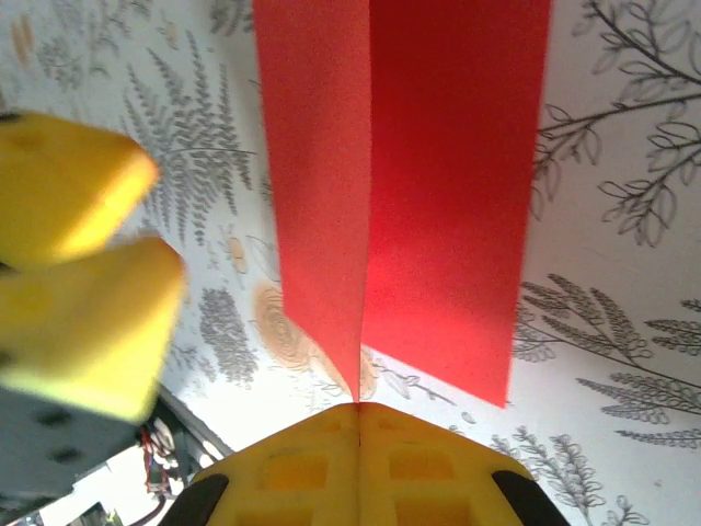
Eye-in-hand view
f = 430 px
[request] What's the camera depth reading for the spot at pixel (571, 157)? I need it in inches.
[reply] 3.5 inches.
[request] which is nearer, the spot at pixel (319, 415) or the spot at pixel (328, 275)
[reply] The spot at pixel (319, 415).
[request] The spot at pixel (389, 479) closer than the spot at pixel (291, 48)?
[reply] Yes.
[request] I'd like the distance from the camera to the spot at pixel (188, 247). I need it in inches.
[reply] 9.4 inches.
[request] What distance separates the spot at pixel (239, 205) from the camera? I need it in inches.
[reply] 7.4 inches.
